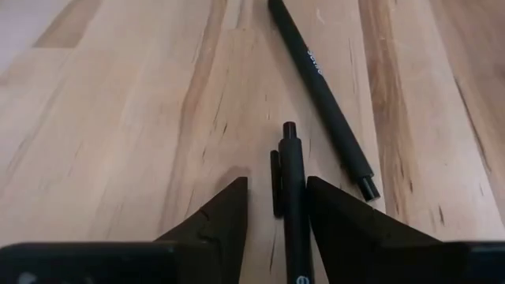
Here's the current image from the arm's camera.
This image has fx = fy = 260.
Q: Straight-line distance, gripper fingertips to the clip near <277, 185> (cm)?
A: Approximately 1.2 centimeters.
